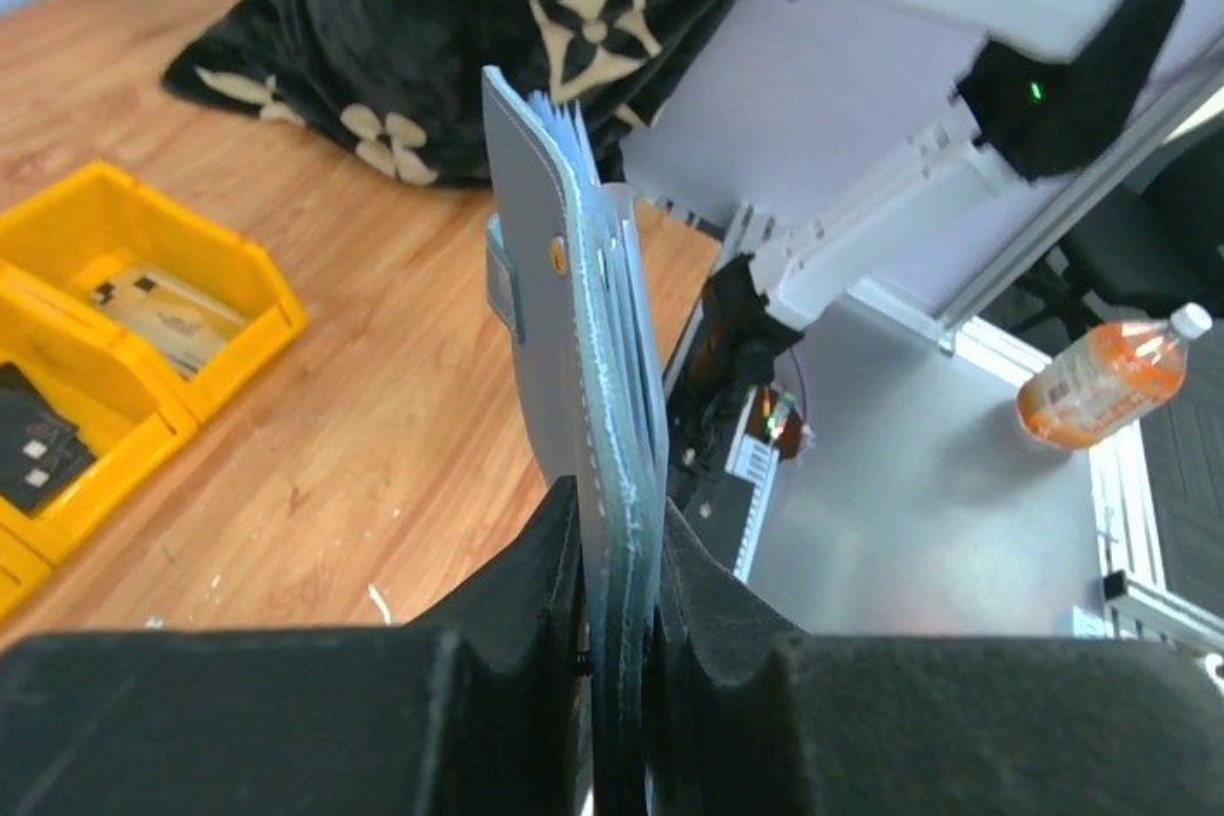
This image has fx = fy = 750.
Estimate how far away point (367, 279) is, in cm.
66.6
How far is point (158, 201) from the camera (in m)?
0.542
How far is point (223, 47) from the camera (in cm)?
73.6
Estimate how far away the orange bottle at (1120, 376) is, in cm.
79.6
